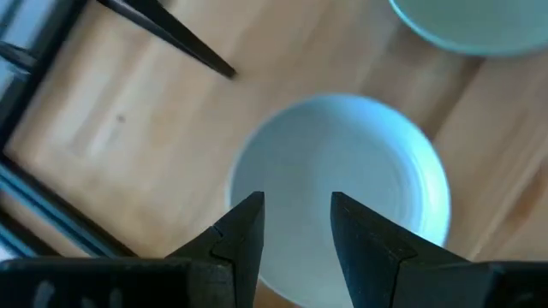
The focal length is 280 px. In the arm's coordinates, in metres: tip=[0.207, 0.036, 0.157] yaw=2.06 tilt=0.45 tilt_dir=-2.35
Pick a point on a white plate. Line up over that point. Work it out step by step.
White plate: at (343, 179)
Where the gripper would land: (311, 189)
Error right in the image: about 0.031 m
Error up in the image: about 0.009 m
Image right, in the arm's axes = (cos(yaw), sin(yaw)) = (cos(2.06), sin(2.06)) = (-0.470, 0.883)
Image up, in the arm's axes = (-sin(yaw), cos(yaw)) = (-0.883, -0.470)
Move = error right * image right + error up * image up = 0.031 * (-0.470, 0.883) + 0.009 * (-0.883, -0.470) = (-0.023, 0.023) m
Goal = tip + move = (0.207, 0.036) + (-0.023, 0.023) = (0.184, 0.059) m
Length of the move = sqrt((-0.023)^2 + 0.023^2) = 0.033 m
Already lined up (within 0.02 m)? 0.033 >= 0.02, so no
